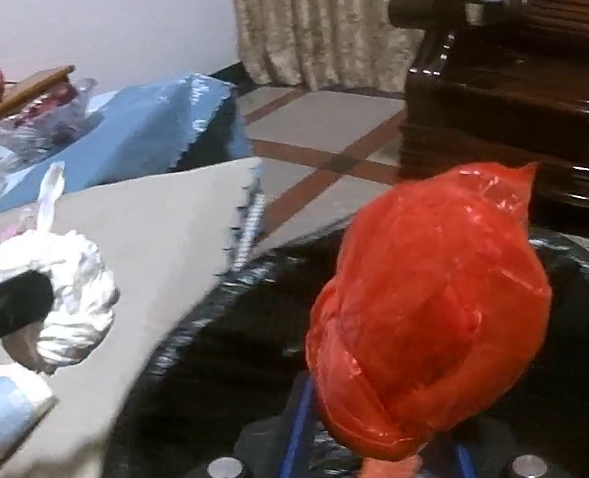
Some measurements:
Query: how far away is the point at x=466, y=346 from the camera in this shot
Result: 7.1 centimeters.
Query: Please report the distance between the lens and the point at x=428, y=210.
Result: 7.7 centimeters.
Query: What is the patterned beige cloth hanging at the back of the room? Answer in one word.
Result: Curtain
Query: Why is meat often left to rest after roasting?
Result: Resting lets the juices settle back through the meat so that it stays moist when it is cut.
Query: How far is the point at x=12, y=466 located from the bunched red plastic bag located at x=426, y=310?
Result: 32.5 centimeters.
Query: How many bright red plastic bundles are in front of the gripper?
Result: There is one bright red plastic bundle.
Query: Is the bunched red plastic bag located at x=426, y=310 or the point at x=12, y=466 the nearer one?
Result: The bunched red plastic bag located at x=426, y=310.
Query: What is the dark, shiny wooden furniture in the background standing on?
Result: It is standing on the tiled floor.
